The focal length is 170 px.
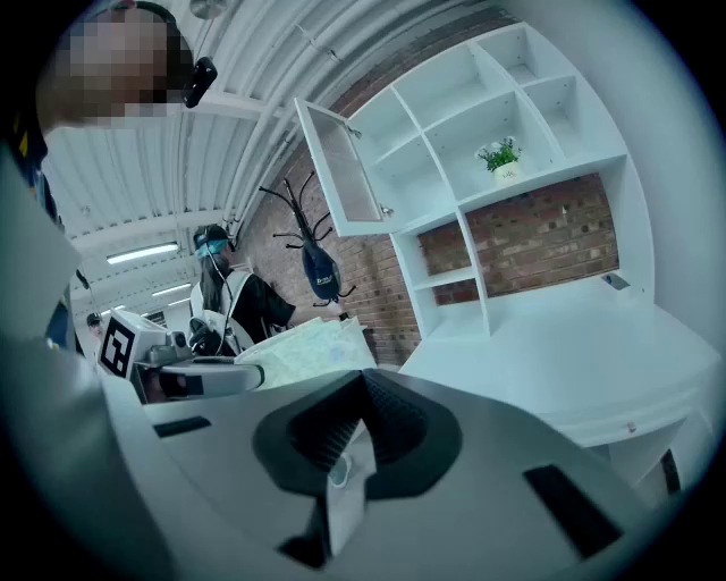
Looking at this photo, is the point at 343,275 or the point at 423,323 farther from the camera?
the point at 343,275

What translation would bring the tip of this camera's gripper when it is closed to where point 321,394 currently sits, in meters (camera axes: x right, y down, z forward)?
(-0.014, -0.001, -0.033)

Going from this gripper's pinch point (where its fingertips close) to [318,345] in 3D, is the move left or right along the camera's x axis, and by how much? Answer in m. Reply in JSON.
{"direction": "left", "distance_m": 0.043}

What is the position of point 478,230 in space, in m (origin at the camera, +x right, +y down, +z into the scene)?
(0.576, -0.280, 0.753)

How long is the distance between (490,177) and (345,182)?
640mm

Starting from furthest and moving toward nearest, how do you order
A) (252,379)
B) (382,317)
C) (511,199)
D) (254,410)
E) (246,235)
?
(246,235), (382,317), (511,199), (252,379), (254,410)

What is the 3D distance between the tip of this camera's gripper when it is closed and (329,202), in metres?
0.50

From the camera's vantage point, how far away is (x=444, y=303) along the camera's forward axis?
960 mm

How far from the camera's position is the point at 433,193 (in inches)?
30.16

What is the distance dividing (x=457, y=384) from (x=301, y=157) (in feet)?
6.61

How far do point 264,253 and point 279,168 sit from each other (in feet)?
3.91

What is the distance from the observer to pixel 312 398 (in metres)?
0.07

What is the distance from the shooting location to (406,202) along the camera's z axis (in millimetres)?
861

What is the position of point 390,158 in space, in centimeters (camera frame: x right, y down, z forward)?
(11.6, -56.7, 65.1)

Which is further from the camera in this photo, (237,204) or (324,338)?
(237,204)

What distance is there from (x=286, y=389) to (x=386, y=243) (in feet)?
3.57

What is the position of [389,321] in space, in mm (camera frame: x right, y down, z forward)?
(184, 261, 1228)

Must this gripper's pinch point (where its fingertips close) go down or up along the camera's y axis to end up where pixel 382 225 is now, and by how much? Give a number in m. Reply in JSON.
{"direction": "up", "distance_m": 0.298}

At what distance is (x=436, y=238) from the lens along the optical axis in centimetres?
89.5

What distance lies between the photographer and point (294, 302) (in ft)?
6.67

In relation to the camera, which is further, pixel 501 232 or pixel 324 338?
pixel 501 232

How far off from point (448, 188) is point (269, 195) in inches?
85.85

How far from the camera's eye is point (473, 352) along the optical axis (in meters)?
0.52

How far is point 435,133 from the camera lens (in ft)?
1.69

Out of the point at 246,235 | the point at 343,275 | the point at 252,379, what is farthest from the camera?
the point at 246,235

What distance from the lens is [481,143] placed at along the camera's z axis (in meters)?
0.55

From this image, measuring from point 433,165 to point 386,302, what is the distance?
0.89 m
